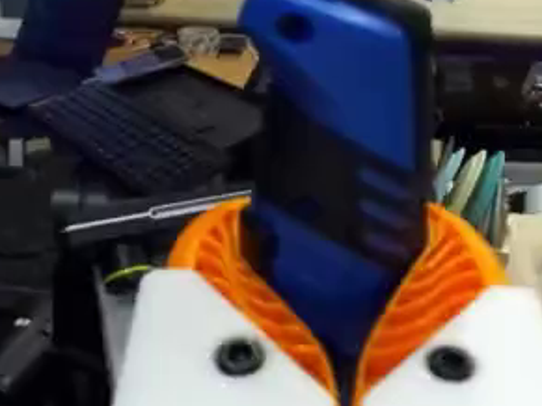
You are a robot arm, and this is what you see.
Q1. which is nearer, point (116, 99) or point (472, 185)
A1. That would be point (472, 185).

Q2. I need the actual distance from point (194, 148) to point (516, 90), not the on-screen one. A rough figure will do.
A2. About 183 centimeters, straight-line.

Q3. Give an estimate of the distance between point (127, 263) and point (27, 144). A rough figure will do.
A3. Best guess: 290 centimeters.

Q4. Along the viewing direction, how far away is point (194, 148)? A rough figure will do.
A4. Estimated at 102 centimeters.

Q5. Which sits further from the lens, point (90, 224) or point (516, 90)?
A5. The more distant is point (516, 90).

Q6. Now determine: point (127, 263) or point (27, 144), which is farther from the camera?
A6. Point (27, 144) is further away.

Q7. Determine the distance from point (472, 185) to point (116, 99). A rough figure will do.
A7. About 65 centimeters apart.

